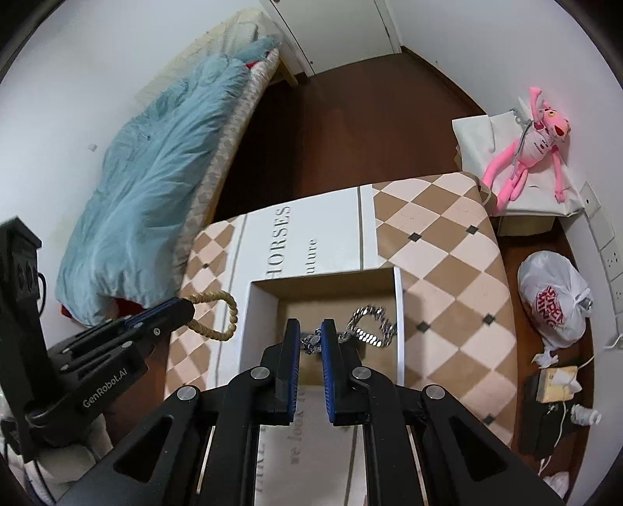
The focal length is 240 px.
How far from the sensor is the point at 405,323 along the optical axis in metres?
0.265

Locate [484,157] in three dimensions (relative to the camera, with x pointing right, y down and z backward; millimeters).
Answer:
(556, -341, -548)

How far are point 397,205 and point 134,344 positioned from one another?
0.352m

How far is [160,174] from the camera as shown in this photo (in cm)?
52.3

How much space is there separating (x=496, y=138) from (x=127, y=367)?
0.997 meters

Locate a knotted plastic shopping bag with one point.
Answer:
(552, 299)

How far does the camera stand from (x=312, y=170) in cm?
113.1

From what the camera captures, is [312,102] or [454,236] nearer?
[454,236]

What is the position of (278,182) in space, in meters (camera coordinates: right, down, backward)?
(-0.156, -0.428, -1.192)

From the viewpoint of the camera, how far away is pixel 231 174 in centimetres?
143.7

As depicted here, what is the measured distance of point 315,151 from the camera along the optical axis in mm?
1184

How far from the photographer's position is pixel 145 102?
169.3cm

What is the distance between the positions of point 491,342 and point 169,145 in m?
0.911

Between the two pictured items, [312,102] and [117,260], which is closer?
[117,260]

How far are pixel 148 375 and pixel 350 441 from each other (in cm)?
128.7

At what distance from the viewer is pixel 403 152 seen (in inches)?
37.39

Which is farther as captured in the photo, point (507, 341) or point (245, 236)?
point (245, 236)

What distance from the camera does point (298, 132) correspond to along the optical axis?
134.4 centimetres
